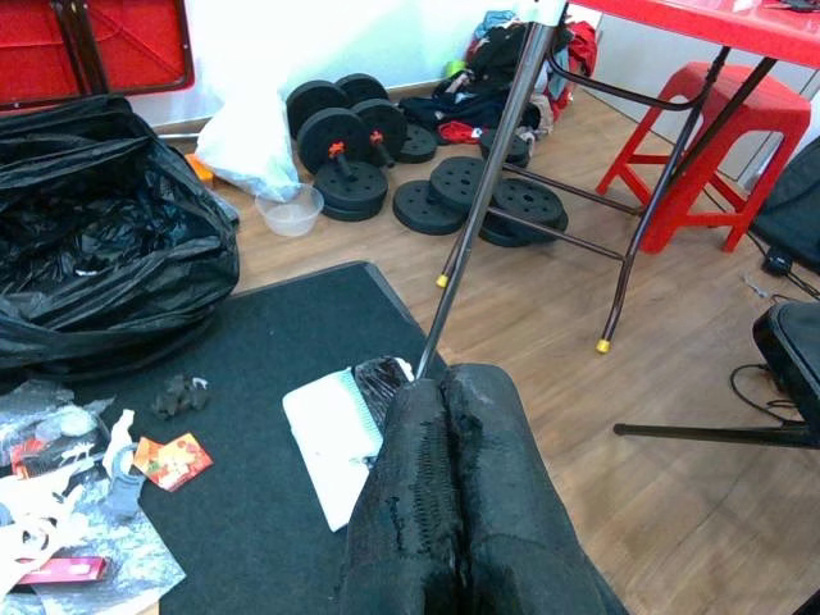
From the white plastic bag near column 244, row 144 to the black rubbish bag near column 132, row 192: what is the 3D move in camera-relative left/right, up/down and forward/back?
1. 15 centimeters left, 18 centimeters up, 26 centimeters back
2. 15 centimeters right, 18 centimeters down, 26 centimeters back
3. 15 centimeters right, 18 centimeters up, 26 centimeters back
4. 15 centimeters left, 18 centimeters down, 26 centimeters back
4
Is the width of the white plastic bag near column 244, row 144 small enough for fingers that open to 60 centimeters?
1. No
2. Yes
2
